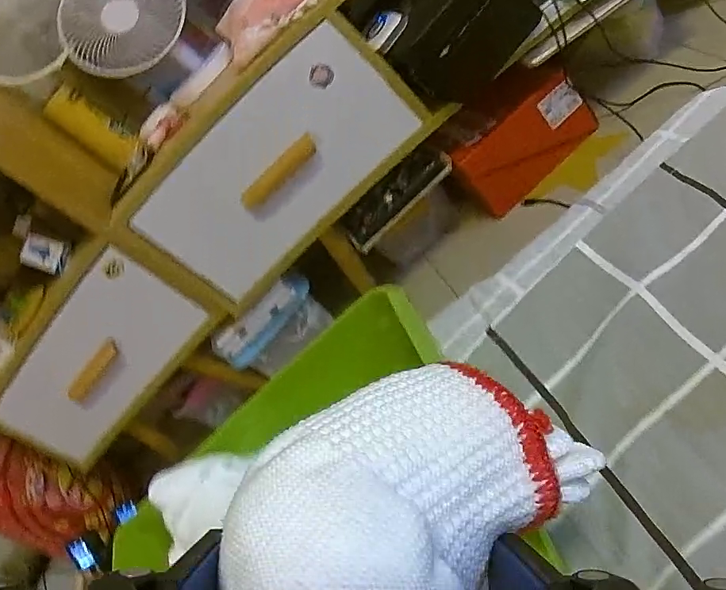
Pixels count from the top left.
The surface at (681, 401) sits 226mm from the camera.
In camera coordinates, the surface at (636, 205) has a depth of 303mm.
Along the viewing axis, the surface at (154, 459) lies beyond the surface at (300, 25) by 451mm.
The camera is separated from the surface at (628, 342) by 260mm.
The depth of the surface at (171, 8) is 753mm.
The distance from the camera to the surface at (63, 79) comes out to 806mm.
